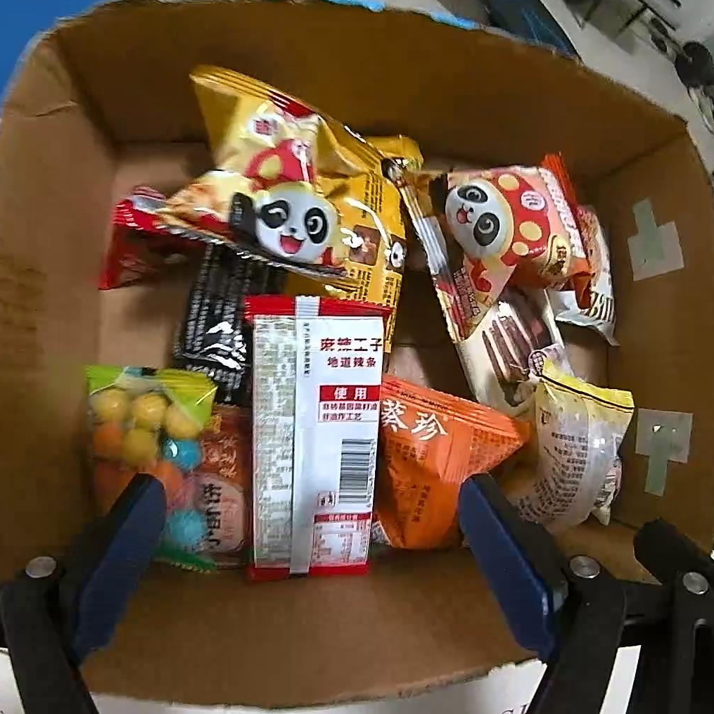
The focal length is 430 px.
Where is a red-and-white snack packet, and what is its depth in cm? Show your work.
Pixel: (316, 349)
Edges: (252, 437), (378, 437)
Apparent span = 378 − 252 = 126 px
Real span ≈ 5.4 cm
Depth = focal length × real span / apparent span = 430 × 5.4 / 126 = 18.4 cm
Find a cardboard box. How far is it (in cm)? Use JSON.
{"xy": [101, 107], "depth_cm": 17.2}
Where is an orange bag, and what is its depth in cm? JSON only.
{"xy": [437, 438], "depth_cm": 18.5}
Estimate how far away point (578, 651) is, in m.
0.052
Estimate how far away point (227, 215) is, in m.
0.134
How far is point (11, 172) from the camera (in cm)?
12.0
